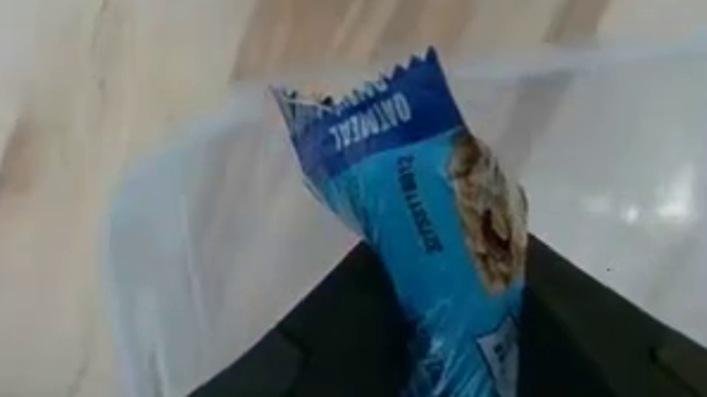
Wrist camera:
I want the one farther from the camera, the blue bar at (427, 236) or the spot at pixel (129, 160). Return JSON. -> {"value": "spot at pixel (129, 160)"}
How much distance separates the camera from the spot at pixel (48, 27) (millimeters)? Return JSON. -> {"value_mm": 213}
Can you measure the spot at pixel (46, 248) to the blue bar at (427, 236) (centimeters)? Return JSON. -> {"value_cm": 17.9}
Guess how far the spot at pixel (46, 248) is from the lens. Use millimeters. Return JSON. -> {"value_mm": 232}
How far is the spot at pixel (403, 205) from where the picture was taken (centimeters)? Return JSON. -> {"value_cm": 8.3}
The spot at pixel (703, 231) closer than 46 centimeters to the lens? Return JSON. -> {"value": true}
